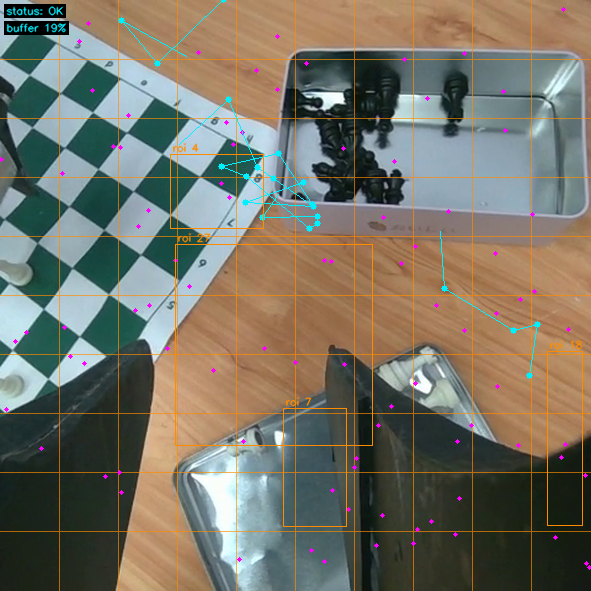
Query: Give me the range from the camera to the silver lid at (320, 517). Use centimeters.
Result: About 32.8 cm.
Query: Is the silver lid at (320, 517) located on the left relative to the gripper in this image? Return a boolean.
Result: False
